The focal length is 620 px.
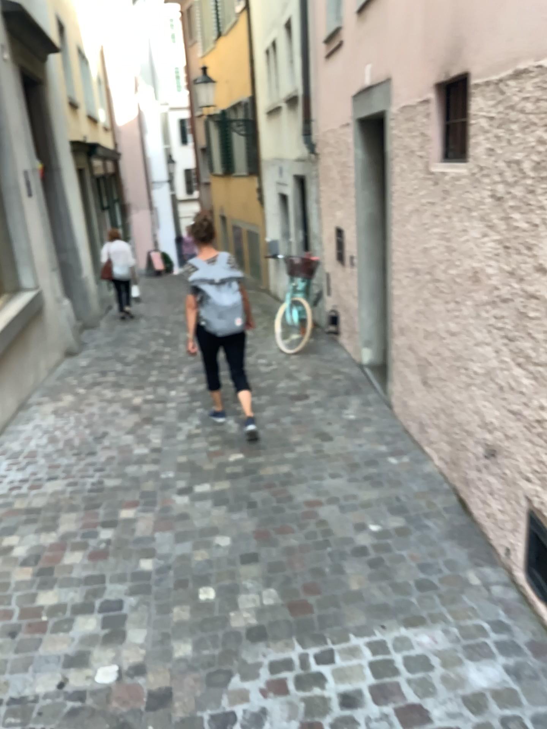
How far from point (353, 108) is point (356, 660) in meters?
3.57

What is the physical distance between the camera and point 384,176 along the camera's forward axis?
4.11 m

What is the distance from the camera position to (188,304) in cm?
419

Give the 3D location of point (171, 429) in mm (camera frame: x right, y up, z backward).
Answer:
(-752, -546, -4586)

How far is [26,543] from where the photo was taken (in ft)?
9.88

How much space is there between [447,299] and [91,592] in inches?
81.4

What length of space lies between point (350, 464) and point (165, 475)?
113cm

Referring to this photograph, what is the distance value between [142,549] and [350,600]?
106 cm

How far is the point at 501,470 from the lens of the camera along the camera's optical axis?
8.00 feet

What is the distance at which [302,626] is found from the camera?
7.54 ft

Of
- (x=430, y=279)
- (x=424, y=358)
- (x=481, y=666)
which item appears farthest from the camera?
(x=424, y=358)

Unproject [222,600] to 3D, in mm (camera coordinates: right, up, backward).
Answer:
(-203, -991, -2506)

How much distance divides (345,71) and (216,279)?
1.85m

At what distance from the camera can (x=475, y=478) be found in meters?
2.71

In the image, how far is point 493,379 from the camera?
8.05ft

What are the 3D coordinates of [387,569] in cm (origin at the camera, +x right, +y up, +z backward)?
(48, -90, -260)

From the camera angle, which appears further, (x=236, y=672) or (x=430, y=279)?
(x=430, y=279)

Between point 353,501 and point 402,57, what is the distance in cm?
238

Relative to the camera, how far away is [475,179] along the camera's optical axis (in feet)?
8.06

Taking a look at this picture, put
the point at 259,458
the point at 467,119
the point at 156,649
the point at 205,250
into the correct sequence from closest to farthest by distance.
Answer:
the point at 156,649 → the point at 467,119 → the point at 259,458 → the point at 205,250

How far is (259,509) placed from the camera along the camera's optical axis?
3.25m

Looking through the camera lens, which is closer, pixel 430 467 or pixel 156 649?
pixel 156 649

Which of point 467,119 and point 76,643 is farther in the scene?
point 467,119
